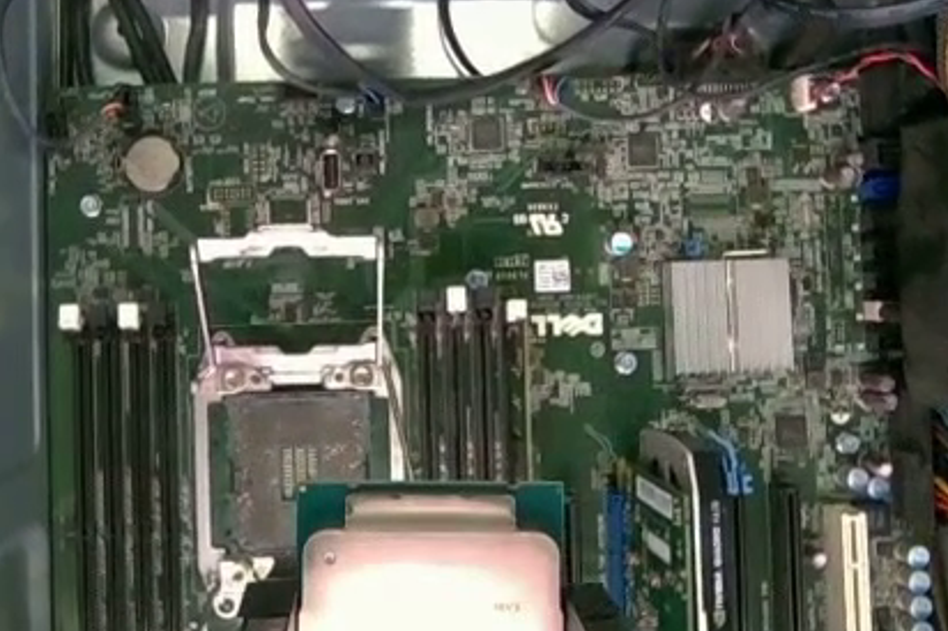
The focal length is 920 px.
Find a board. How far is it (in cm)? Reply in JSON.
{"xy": [528, 222], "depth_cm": 33.8}
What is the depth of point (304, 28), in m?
0.28
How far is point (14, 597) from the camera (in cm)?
30.5
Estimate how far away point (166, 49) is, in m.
0.35
